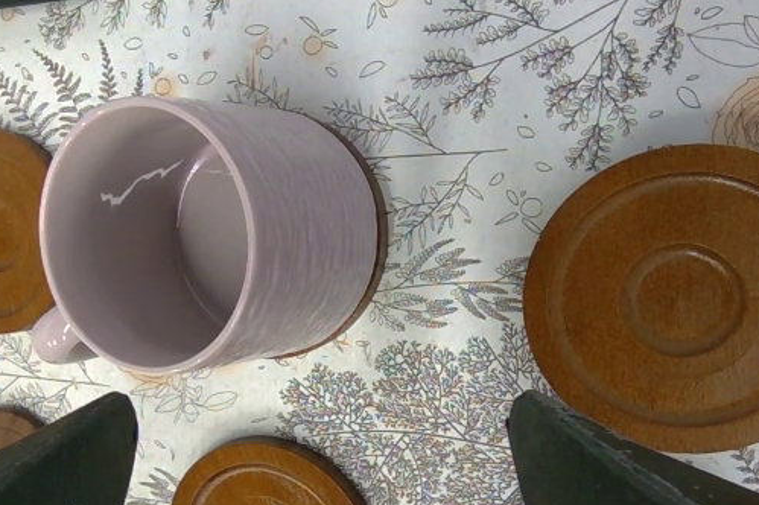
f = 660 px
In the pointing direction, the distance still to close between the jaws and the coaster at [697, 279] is 0.080 metres.
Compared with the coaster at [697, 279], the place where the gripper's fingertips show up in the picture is lower.
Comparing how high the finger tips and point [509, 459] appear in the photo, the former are higher.
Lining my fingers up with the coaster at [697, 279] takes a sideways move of 0.133 metres right.
